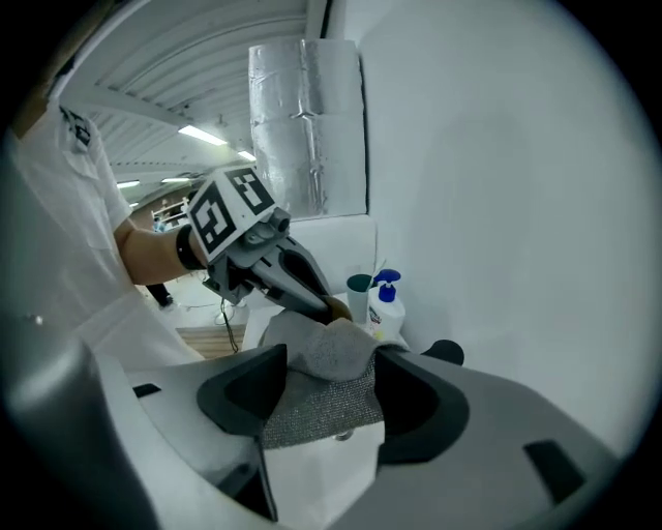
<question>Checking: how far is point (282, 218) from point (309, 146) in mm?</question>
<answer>416 millimeters</answer>
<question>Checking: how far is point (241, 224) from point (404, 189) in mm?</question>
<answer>360 millimeters</answer>
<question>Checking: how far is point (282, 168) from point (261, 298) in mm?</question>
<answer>434 millimeters</answer>
